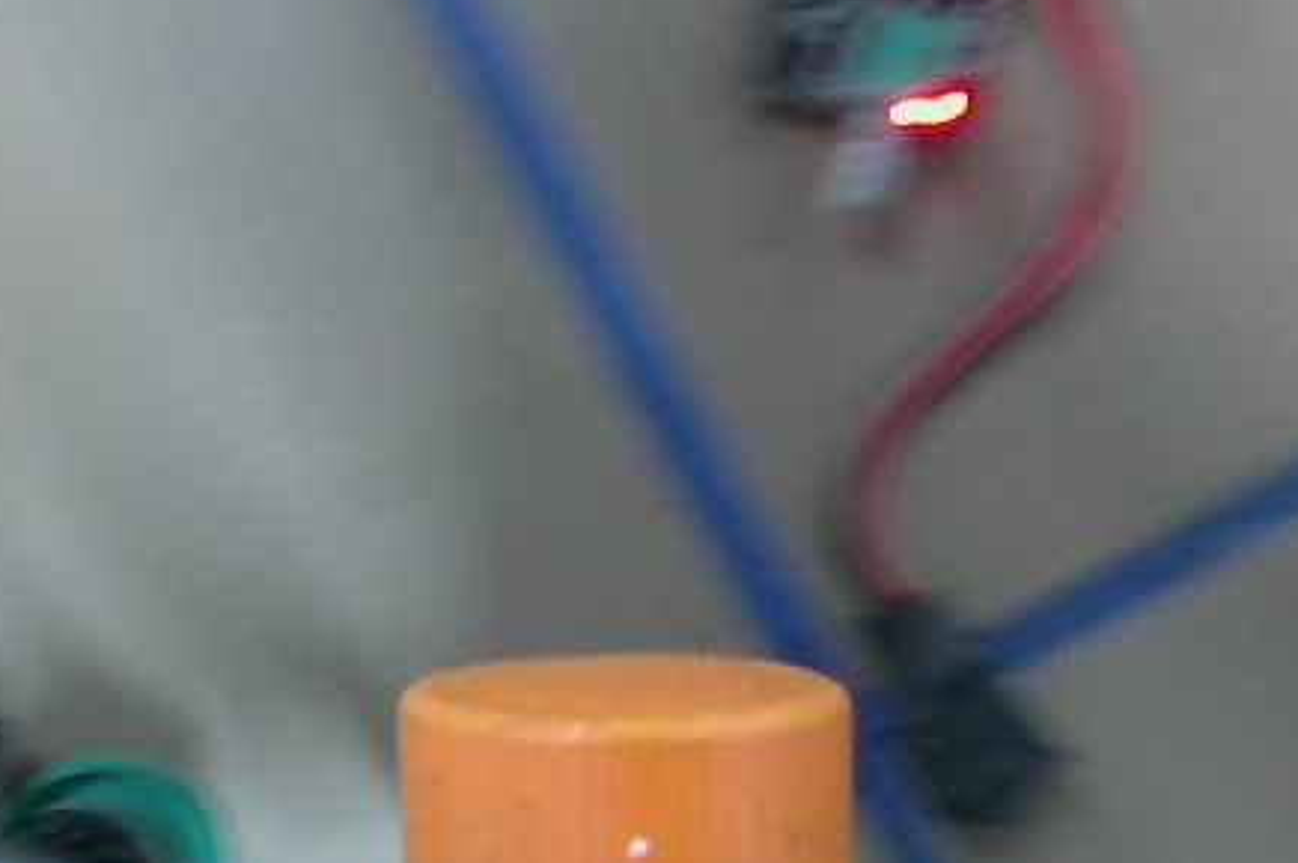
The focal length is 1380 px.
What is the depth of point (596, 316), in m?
0.233
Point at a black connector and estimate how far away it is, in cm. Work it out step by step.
Position in the image: (983, 760)
Opposite edges: (885, 612), (1019, 816)
Span in pixels = √((1019 - 885)² + (816 - 612)²) = 244 px
Real span ≈ 4.4 cm
Distance from the camera = focal length · real span / span in pixels = 1380 · 4.4 / 244 = 24.9 cm
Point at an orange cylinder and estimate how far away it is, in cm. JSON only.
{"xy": [626, 825], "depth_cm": 12.4}
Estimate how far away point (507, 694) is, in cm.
13.9
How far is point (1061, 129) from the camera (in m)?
0.229
